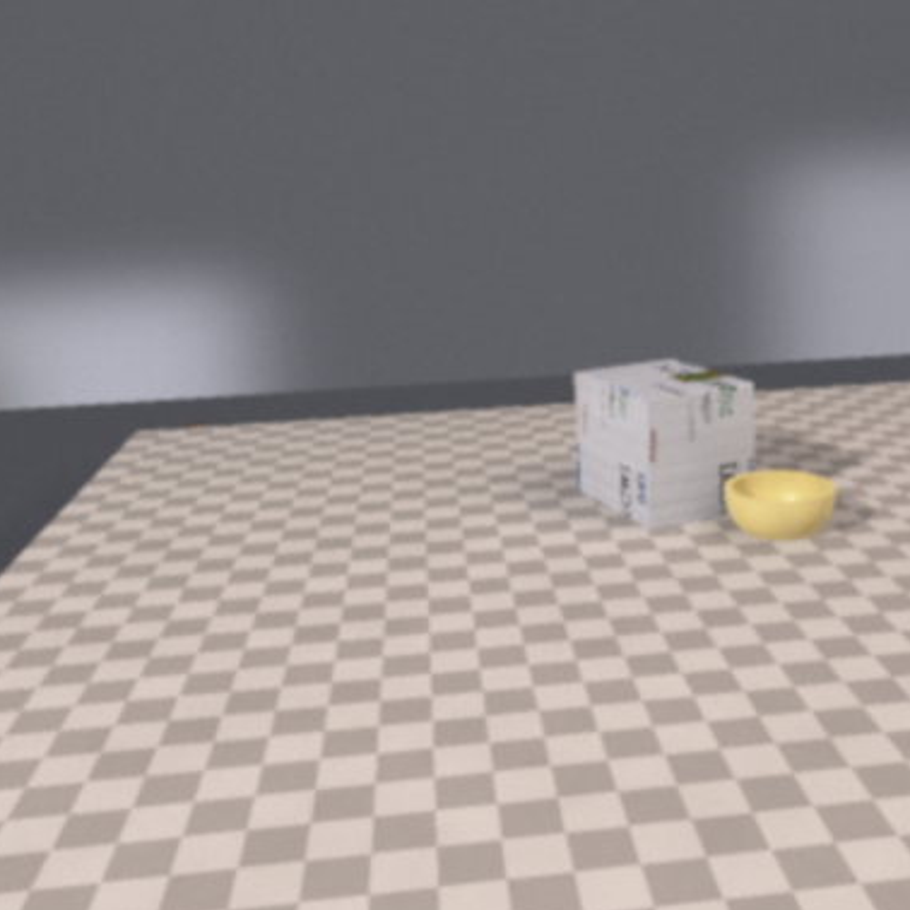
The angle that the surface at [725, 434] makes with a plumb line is 0°.
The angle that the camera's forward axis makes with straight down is 75°.
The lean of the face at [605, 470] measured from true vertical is 0°.
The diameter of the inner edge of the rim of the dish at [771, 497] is 6cm.
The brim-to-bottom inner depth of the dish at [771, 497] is 2cm.
